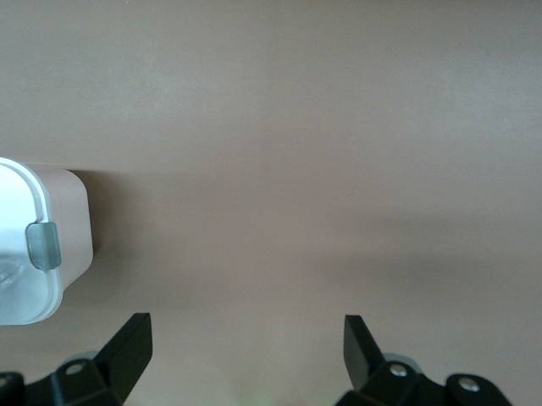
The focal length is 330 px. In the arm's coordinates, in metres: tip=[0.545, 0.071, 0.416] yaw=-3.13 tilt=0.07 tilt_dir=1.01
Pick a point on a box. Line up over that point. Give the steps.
Box: pixel (63, 228)
Where the gripper would land: (273, 197)
Error right in the image ≈ -0.309 m
Error up in the image ≈ -0.029 m
Image right, in the arm's axes = (cos(yaw), sin(yaw)) = (cos(-3.13), sin(-3.13)) = (-1.000, -0.012)
Image up, in the arm's axes = (-sin(yaw), cos(yaw)) = (0.012, -1.000)
Move = error right × image right + error up × image up = -0.309 × (-1.000, -0.012) + (-0.029) × (0.012, -1.000) = (0.309, 0.033) m
Goal = tip + move = (0.545, 0.071) + (0.309, 0.033) = (0.854, 0.104) m
Length of the move = √(0.309² + 0.033²) = 0.311 m
Lined up to begin with (within 0.02 m)? 0.311 ≥ 0.02, so no
